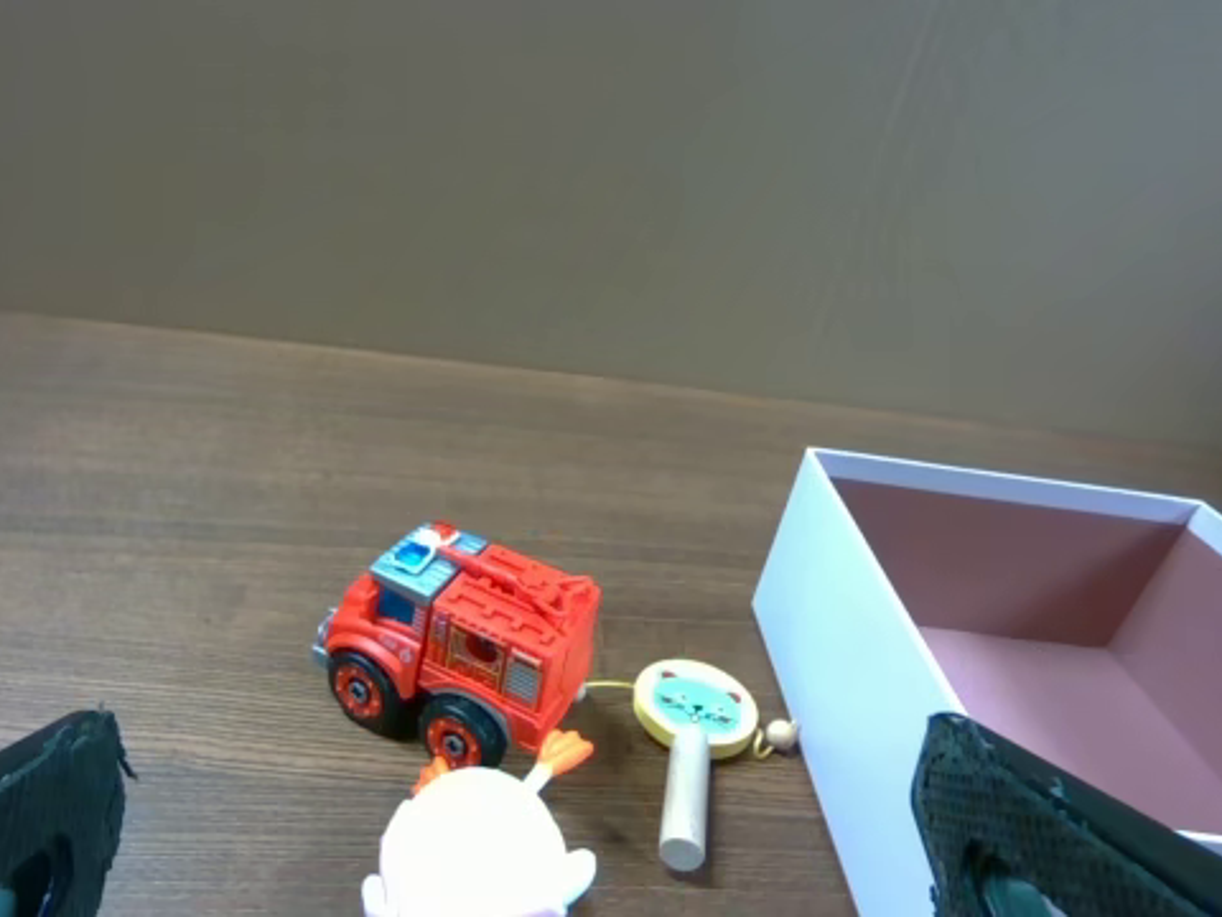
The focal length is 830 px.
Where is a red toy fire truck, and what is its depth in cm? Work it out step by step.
Pixel: (456, 635)
Opposite edges: (342, 603), (580, 694)
Span in the image = sqrt((580 - 342)^2 + (694 - 603)^2) = 255 px
Physical span ≈ 9.5 cm
Distance from the camera = focal length * physical span / span in the image = 830 * 9.5 / 255 = 30.9 cm
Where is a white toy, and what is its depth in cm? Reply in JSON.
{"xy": [479, 862], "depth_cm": 22.2}
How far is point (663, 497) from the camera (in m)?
0.492
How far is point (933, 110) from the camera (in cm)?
53.8
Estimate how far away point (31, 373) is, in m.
0.514
